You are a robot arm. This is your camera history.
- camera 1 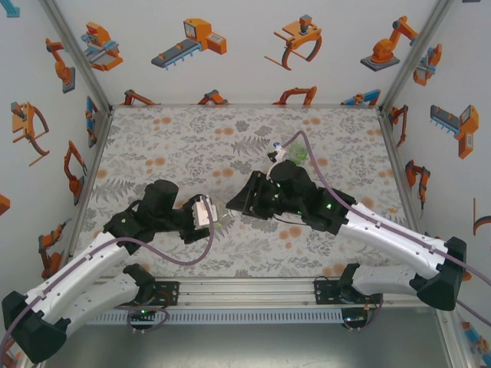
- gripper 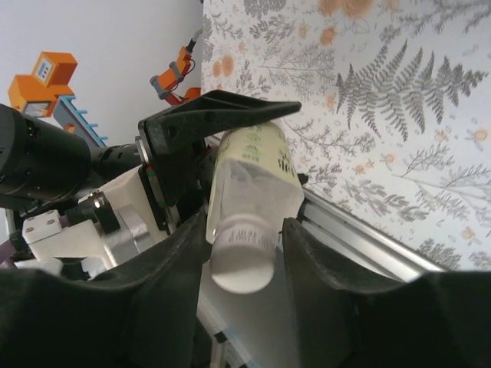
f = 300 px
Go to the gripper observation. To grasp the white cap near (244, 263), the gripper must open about 3 centimeters.
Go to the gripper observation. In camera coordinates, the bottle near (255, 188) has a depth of 16 centimeters.
